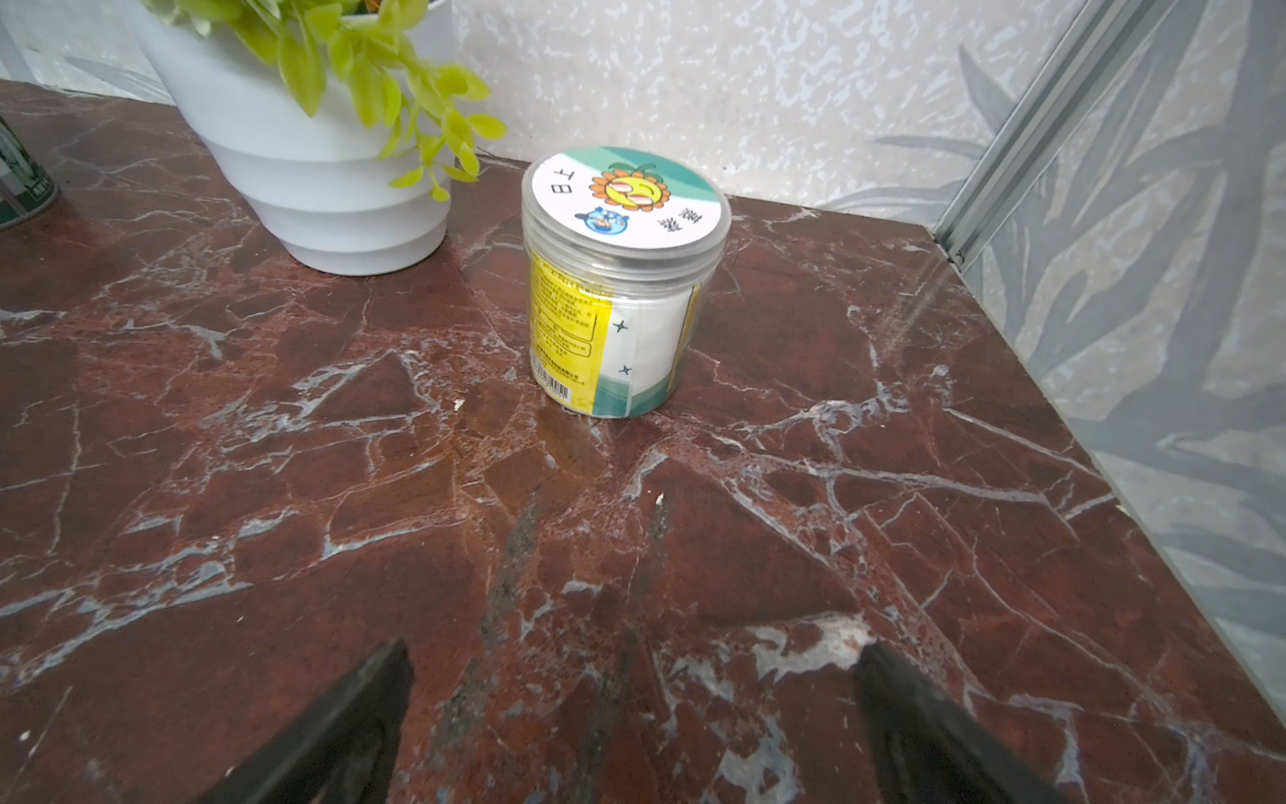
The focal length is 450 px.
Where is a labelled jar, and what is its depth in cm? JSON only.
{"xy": [620, 279], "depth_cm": 16.2}
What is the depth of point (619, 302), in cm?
17.1
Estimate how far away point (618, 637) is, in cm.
16.3
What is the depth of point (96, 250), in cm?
24.1
